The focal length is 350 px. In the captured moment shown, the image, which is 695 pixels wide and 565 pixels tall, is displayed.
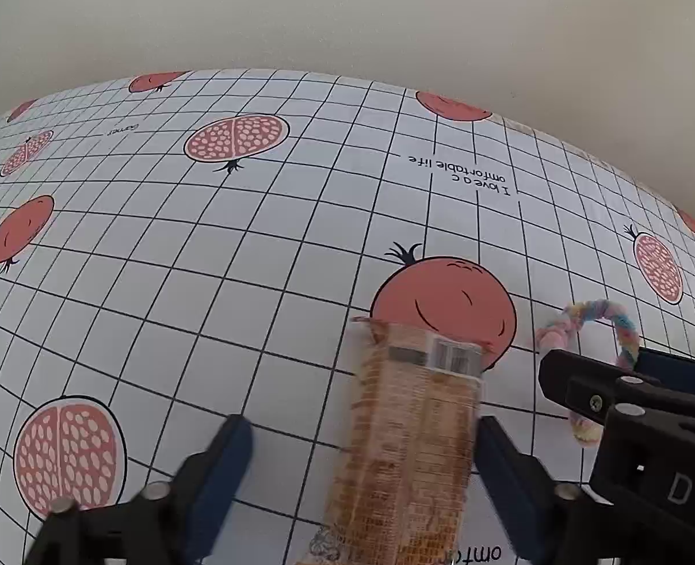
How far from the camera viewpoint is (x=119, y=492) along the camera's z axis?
9.8cm

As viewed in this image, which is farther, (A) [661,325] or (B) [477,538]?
(A) [661,325]

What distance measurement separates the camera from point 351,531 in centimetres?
8.5

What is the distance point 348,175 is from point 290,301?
9.1 centimetres

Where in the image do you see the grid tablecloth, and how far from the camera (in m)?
(188,255), 0.163 m

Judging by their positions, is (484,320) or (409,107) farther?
(409,107)

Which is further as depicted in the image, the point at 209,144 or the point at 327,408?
the point at 209,144

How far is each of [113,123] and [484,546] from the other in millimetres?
385

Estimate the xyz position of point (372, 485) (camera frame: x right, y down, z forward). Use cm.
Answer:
(0.7, 6.0, 9.2)

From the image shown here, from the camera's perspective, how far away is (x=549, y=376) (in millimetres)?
113

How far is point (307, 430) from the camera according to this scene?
121 mm

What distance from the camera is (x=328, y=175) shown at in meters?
0.201

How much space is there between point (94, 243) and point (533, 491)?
0.227m

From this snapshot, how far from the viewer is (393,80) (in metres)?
0.325

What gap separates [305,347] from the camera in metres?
0.140

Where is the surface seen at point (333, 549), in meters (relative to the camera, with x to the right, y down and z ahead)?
(-0.005, 0.079, 0.084)

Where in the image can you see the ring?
(608, 324)

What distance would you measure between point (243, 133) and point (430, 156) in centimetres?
12.7

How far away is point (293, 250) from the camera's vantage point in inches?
6.60
